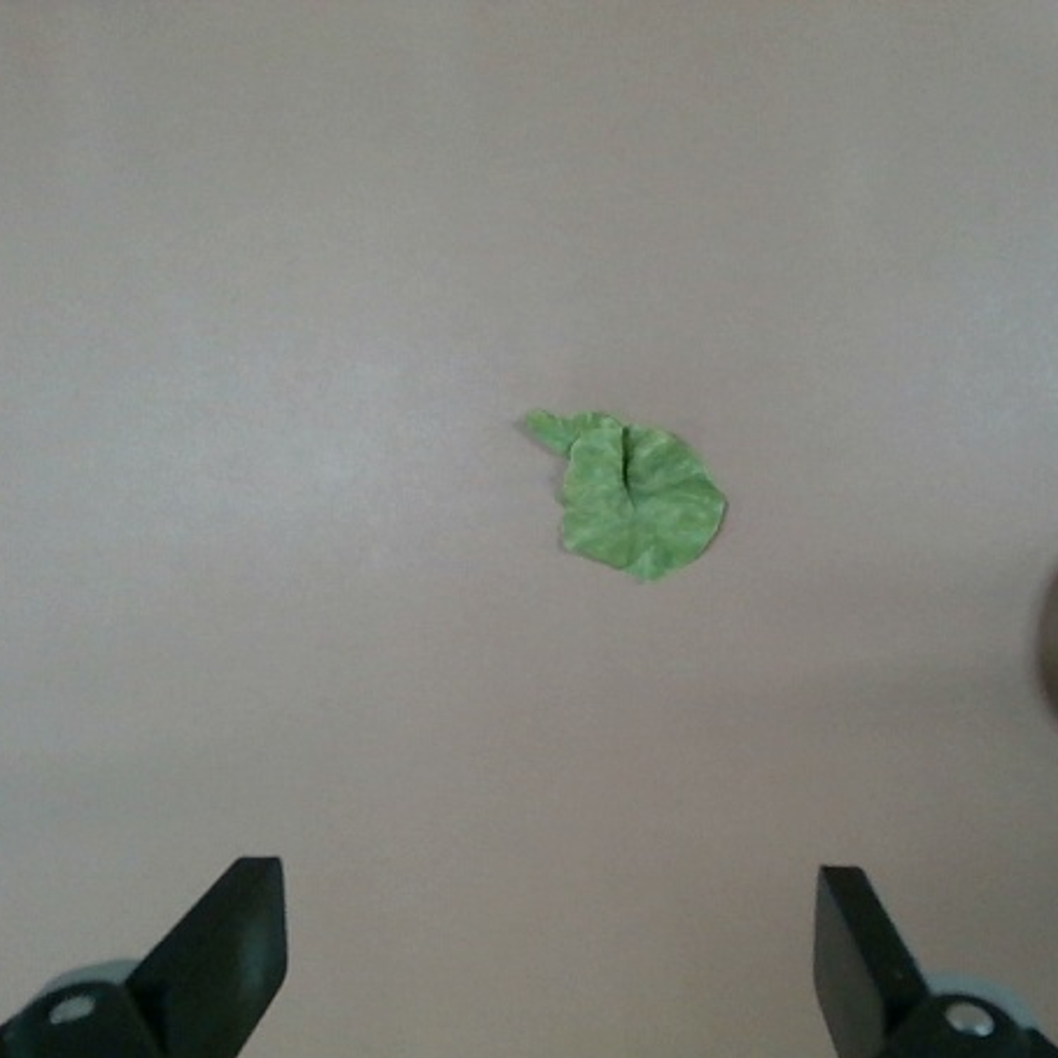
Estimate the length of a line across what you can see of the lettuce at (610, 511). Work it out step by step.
Actual size ≈ 9.6 cm
Edge pixels: (595, 559), (639, 426)
Size in the image = √((639 − 595)² + (559 − 426)²) = 140 px
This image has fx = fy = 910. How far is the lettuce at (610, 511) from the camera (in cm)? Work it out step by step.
Depth = focal length × actual size ÷ size in the image = 910 × 9.6 ÷ 140 = 62.4 cm
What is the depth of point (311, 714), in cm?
64.8
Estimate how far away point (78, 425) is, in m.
0.633
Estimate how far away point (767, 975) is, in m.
0.656
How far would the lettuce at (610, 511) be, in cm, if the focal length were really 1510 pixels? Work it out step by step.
Depth = focal length × actual size ÷ size in the image = 1510 × 9.6 ÷ 140 = 103.5 cm
